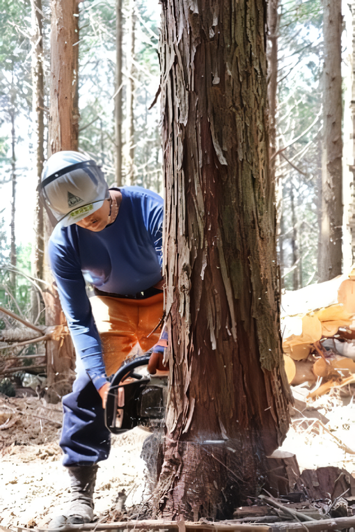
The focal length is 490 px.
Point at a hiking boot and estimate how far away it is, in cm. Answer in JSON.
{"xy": [79, 497], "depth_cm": 171.7}
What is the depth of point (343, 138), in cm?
235.7
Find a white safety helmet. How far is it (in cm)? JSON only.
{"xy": [72, 186], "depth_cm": 163.7}
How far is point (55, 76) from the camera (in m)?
2.166
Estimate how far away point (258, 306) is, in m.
1.481
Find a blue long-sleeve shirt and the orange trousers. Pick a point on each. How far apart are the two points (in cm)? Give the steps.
Blue long-sleeve shirt: at (107, 266), depth ≈ 182.5 cm
Orange trousers: at (126, 326), depth ≈ 194.3 cm
Offset in the image plane ≈ 24.3 cm
Depth offset = 194.3 − 182.5 = 11.8 cm
Distance = √(offset in the image plane² + depth offset²) = √(24.3² + 11.8²) = 27.0 cm
